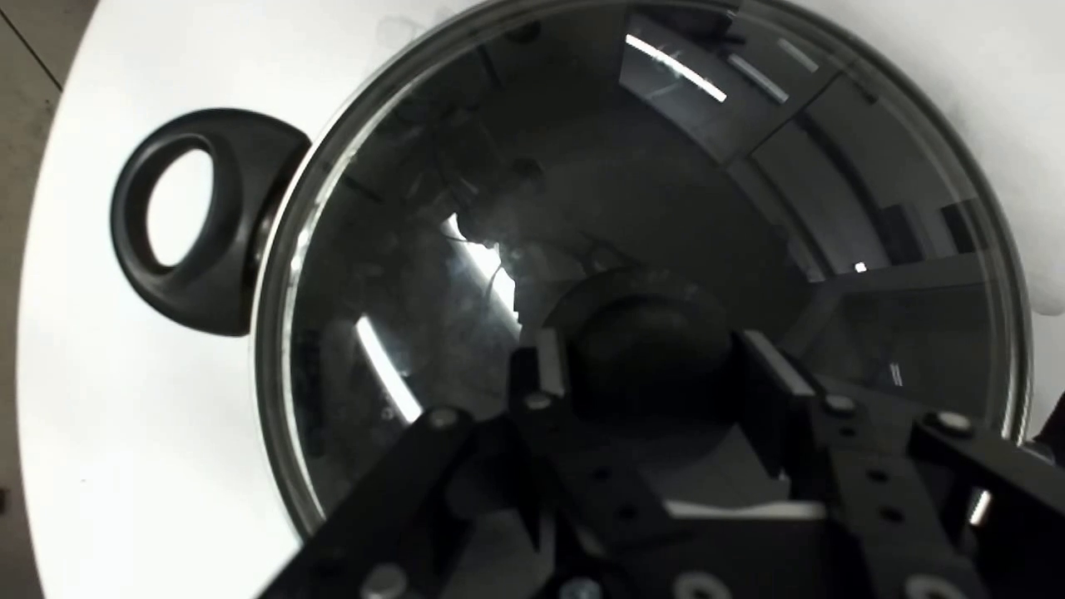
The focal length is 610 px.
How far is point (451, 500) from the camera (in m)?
0.113
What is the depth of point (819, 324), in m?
0.205
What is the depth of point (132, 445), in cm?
33.5
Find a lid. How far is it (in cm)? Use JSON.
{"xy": [678, 155], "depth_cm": 20.8}
